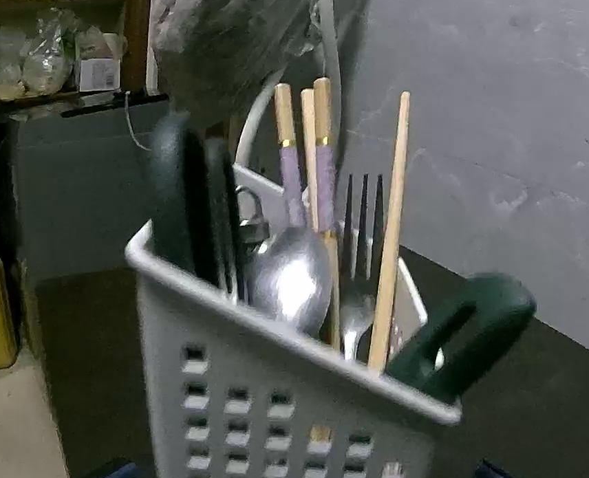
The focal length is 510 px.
Compute the depth of the surface at column 133, row 325 in camera coordinates.
Around 430 millimetres.

Compute the depth of the surface at column 541, row 122 in camera coordinates.
Around 513 millimetres.

Compute the depth of the surface at column 523, row 107 in camera coordinates.
Around 531 millimetres.

Compute the depth of the surface at column 524, row 377 in camera coordinates.
Around 403 millimetres.

Compute the depth of the surface at column 141, row 44 in camera coordinates.
Around 1800 millimetres.

Compute the depth of the surface at column 586, row 396 in camera coordinates.
Around 378 millimetres.

How much distance separates the camera from the surface at column 441, row 46?
Around 632 millimetres.

Judging from the image, how far is the surface at column 441, row 46 from the surface at column 541, row 122?
Around 188 millimetres.

